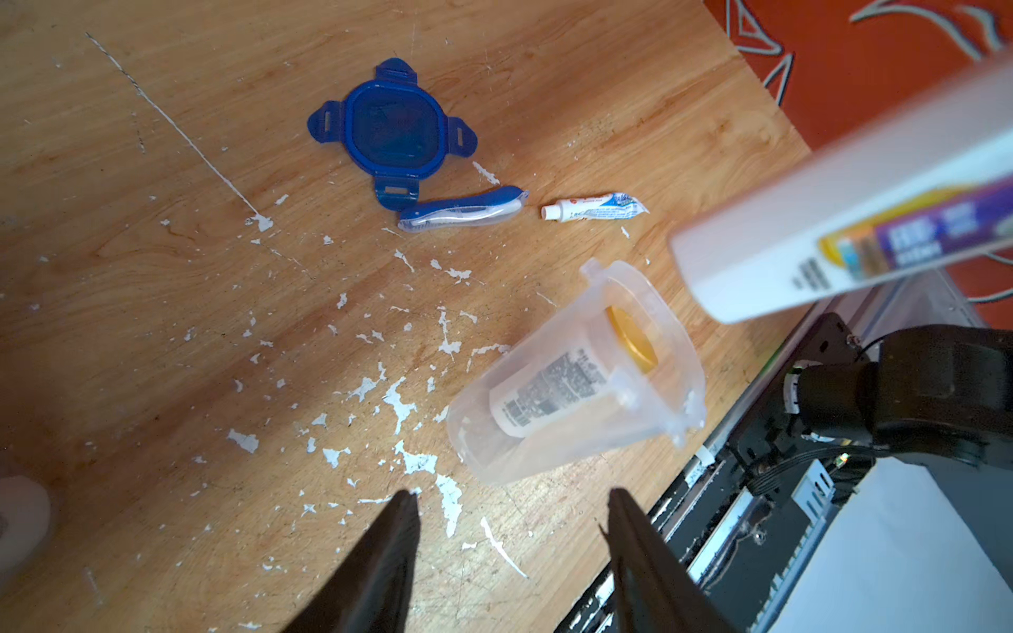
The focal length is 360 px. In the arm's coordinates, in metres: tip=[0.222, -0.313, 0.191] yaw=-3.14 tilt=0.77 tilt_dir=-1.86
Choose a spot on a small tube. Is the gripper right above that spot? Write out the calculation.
Small tube: at (617, 205)
Spot straight below the gripper: (447, 443)
Error right in the image ≈ 0.143 m
Error up in the image ≈ 0.190 m
Image right, in the arm's axes = (cos(yaw), sin(yaw)) = (cos(-3.14), sin(-3.14)) = (-1.000, -0.002)
Image up, in the arm's axes = (-sin(yaw), cos(yaw)) = (0.002, -1.000)
Move = error right × image right + error up × image up = 0.143 × (-1.000, -0.002) + 0.190 × (0.002, -1.000) = (-0.143, -0.190) m
Goal = tip + move = (0.222, -0.313) + (-0.143, -0.190) = (0.079, -0.503) m
Length of the move = √((-0.143)² + (-0.190)²) = 0.238 m
Lined up (within 0.02 m)? 0.238 ≥ 0.02, so no
